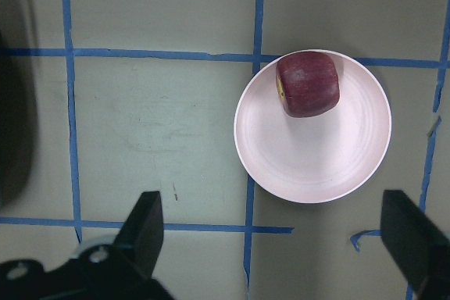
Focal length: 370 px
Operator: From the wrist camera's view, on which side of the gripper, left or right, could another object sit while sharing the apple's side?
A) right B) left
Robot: A
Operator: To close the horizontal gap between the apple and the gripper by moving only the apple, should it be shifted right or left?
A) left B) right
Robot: A
